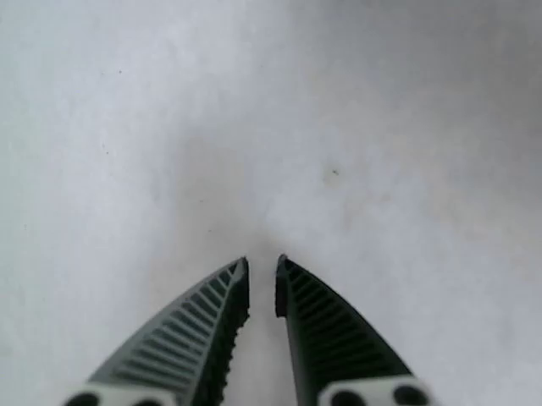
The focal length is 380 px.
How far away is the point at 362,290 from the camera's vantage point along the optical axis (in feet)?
0.417

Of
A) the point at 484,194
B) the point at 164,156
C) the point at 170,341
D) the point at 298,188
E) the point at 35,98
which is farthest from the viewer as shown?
the point at 35,98

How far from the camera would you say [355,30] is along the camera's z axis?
0.135m

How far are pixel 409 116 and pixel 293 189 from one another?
1.83 inches

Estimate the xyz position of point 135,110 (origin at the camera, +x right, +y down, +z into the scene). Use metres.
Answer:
(-0.063, -0.044, 0.179)

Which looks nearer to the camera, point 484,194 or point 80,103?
point 484,194

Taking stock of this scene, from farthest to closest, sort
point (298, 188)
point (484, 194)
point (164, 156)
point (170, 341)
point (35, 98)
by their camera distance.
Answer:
point (35, 98)
point (164, 156)
point (298, 188)
point (484, 194)
point (170, 341)

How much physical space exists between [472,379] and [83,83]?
0.688 ft

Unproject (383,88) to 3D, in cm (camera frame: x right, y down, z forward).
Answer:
(3.8, -3.9, 12.9)

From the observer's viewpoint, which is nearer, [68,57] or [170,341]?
[170,341]

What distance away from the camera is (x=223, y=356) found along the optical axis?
97mm

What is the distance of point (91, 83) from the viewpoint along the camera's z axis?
19.4 centimetres

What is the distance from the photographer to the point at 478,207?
114 mm

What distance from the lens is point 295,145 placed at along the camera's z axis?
142mm

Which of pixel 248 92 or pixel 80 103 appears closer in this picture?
pixel 248 92

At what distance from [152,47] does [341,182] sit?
111 millimetres

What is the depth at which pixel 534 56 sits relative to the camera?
110 mm

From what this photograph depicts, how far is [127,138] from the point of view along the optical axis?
18.0cm

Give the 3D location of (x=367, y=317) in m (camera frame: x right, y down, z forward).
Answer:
(0.032, 0.037, 0.126)

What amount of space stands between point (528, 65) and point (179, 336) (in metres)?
0.122

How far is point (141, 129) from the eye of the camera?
177 mm

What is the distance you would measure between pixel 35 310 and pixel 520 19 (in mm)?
244

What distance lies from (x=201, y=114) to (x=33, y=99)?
118 millimetres
